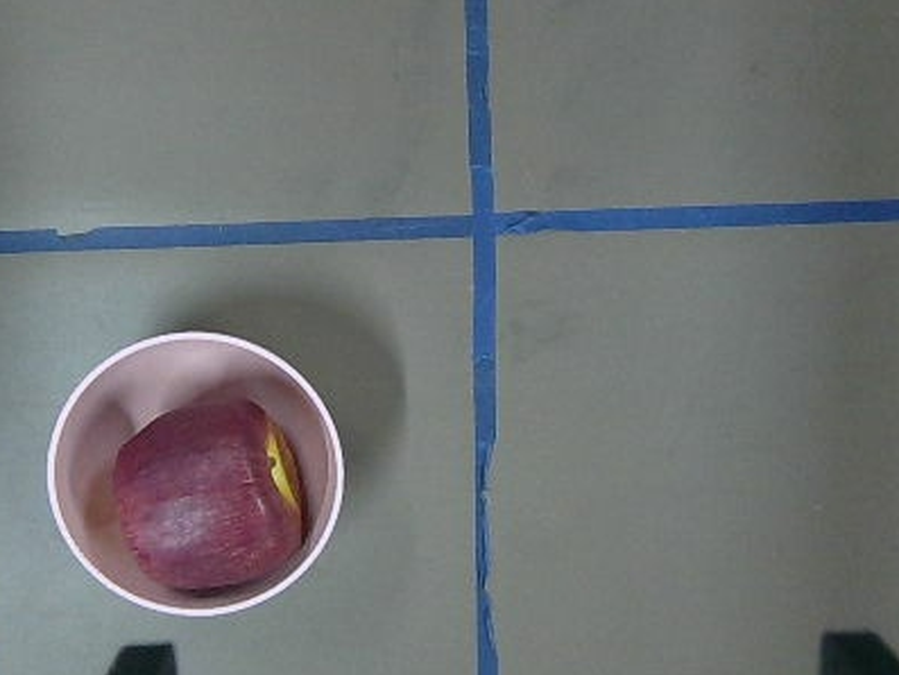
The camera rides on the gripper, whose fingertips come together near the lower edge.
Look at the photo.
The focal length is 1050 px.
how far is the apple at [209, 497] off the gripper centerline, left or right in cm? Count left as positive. 9.6
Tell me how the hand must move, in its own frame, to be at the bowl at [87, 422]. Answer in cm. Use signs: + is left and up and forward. 15.0, -2.8, 27.2
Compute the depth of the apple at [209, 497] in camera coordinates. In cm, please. 42.0
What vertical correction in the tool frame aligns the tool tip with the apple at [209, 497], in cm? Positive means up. -5.4
